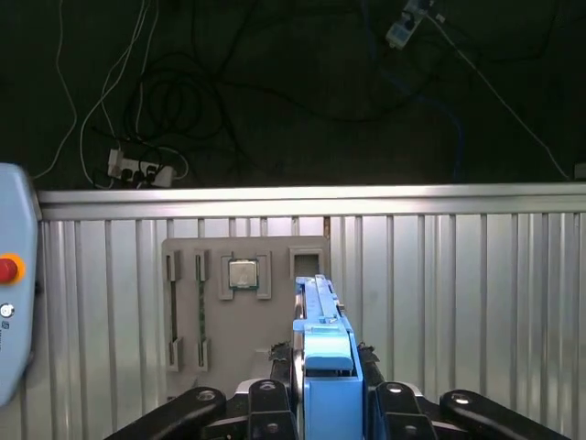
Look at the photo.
So how far away from us is the processor chip at 244,273 in this picture? Use centimetres. Format: JSON
Answer: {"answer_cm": 43.9}
camera to the grey fixture plate at 244,353 distance pls
Use centimetres. Format: JSON
Answer: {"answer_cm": 45.5}
whether the disk at 323,342 is farther from the viewer than pixel 48,369
Format: JSON
Answer: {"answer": false}
Which has the lower depth value, the red button at 8,269 or pixel 245,184? Format: JSON
Answer: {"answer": "red button at 8,269"}
